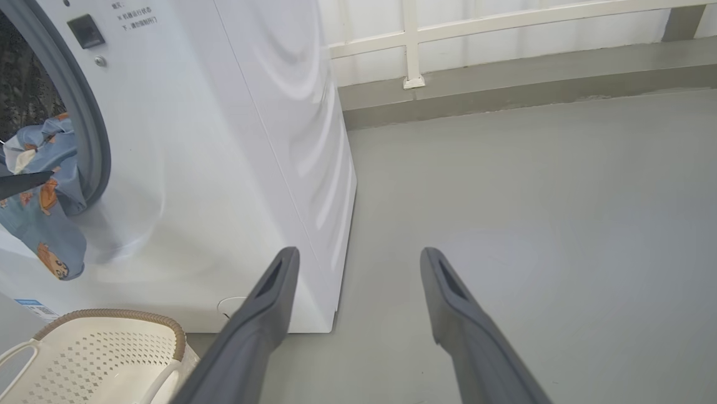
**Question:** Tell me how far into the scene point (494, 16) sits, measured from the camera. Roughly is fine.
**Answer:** 87 centimeters.

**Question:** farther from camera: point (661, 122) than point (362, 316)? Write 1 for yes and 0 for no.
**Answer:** 1

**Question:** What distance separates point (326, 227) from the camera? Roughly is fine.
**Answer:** 47 centimeters.

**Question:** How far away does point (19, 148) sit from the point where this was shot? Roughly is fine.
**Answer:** 37 centimeters.

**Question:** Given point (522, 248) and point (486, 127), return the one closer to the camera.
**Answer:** Point (522, 248).

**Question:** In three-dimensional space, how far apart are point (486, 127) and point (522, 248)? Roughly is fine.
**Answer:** 43 centimeters.

